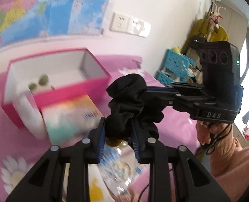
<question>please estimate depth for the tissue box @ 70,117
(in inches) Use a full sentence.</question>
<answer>The tissue box @ 70,117 sits 7.4 in from the camera.</answer>
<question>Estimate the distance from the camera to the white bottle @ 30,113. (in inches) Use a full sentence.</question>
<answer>In camera coordinates, the white bottle @ 30,113 has a depth of 4.9 in.</answer>
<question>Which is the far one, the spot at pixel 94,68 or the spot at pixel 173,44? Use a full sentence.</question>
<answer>Between the spot at pixel 173,44 and the spot at pixel 94,68, the one that lies farther from the camera is the spot at pixel 173,44.</answer>
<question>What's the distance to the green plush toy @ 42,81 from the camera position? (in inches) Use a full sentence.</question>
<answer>The green plush toy @ 42,81 has a depth from the camera of 7.9 in.</answer>
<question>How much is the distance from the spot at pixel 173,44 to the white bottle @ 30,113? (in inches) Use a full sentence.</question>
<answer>The estimated distance from the white bottle @ 30,113 to the spot at pixel 173,44 is 39.4 in.</answer>
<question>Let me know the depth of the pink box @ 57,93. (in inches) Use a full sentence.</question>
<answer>The distance between the camera and the pink box @ 57,93 comes out to 7.2 in.</answer>
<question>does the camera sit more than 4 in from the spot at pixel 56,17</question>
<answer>Yes.</answer>
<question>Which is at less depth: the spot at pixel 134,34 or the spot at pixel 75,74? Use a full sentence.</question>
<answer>Looking at the spot at pixel 134,34 and the spot at pixel 75,74, the camera sits closer to the spot at pixel 75,74.</answer>
